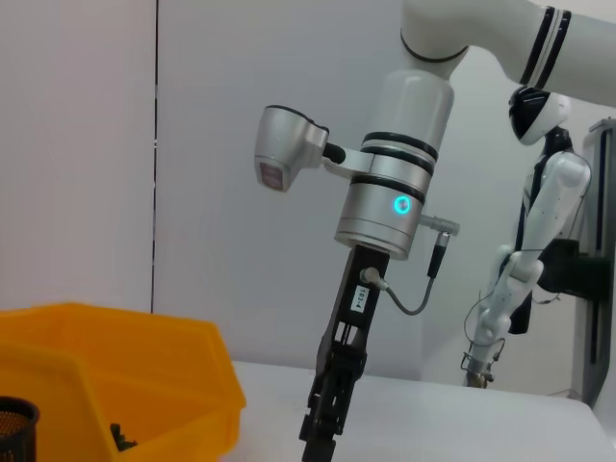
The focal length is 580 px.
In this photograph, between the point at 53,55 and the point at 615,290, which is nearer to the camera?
the point at 53,55

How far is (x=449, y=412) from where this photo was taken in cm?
64.4

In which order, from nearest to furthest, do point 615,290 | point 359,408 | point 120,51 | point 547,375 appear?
point 359,408
point 120,51
point 615,290
point 547,375

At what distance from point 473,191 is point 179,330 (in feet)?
6.615

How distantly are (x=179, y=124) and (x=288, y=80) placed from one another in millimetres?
173

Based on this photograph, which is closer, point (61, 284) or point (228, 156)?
point (61, 284)

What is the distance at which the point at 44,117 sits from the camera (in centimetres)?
64.1

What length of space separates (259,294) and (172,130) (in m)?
0.270

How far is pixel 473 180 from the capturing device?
7.659ft

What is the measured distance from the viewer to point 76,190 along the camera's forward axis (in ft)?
2.290

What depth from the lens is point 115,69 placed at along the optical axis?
30.12 inches

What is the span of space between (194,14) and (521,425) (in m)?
0.679

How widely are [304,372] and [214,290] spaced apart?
0.595 ft

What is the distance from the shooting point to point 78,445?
375 millimetres

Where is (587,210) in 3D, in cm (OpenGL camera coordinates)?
(93.7, 7.7, -194.1)

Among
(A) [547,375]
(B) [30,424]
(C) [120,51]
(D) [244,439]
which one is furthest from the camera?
(A) [547,375]

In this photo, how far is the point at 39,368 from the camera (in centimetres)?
39.1

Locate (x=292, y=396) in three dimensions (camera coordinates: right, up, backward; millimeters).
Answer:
(-11, -189, -683)

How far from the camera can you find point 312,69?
0.808 metres

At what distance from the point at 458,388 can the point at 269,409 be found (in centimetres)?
25.0

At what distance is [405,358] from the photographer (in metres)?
0.787

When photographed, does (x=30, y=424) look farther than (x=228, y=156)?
No

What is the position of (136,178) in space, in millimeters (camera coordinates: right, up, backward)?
(-231, 77, -821)
